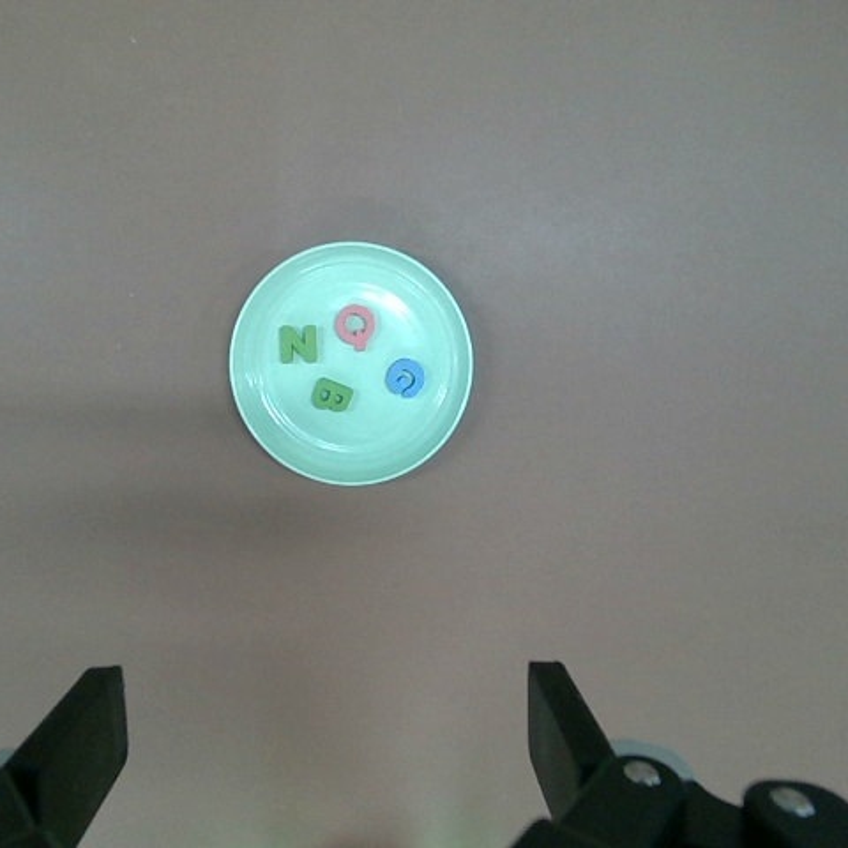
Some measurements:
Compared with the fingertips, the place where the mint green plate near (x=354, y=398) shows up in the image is higher.
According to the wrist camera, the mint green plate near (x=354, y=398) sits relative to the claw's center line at 1.4 inches up.
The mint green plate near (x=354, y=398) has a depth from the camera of 22.9 inches.
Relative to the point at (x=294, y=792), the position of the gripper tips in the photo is higher.
